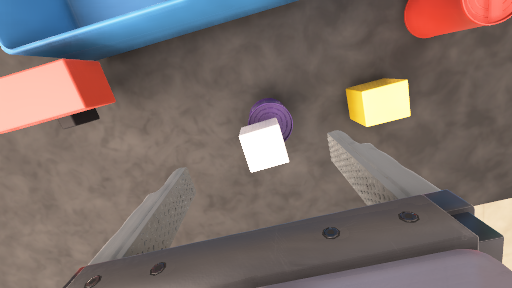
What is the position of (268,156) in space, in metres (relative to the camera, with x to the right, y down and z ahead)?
(0.015, 0.015, 0.286)

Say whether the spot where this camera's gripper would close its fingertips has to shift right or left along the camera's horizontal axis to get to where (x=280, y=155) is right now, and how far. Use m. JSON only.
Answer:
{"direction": "right", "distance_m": 0.027}

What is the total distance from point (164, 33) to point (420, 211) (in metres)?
0.332

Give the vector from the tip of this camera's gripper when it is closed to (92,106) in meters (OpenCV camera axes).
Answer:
(-0.159, -0.052, 0.041)

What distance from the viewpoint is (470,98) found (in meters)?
0.368

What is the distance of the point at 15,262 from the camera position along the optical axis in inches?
18.25

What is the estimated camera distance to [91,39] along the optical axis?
250 millimetres

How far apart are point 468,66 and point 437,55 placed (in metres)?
0.052

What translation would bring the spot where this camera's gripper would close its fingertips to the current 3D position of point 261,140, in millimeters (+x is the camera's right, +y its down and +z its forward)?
(4, -20, 95)

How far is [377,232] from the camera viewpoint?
0.198 feet

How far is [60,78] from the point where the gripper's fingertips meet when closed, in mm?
192

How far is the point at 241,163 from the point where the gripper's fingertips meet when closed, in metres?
0.218

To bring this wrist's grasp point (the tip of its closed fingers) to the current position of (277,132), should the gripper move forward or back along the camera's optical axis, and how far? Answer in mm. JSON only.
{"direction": "forward", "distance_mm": 92}

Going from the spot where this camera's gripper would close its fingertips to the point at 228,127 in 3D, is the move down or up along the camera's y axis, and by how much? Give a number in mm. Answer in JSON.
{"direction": "up", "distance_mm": 42}

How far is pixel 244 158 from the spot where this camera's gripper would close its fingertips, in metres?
0.215

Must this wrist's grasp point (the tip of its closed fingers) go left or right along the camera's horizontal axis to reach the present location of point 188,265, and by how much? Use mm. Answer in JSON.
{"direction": "left", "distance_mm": 21}

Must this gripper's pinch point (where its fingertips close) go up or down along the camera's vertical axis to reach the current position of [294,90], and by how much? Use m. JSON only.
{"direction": "up", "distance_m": 0.099}

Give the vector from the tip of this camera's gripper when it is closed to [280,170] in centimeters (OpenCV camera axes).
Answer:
(4.0, 3.0, 21.9)

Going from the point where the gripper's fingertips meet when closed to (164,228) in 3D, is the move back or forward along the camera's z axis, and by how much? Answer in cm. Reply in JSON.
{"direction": "back", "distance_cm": 5.3}

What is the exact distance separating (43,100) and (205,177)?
242 millimetres
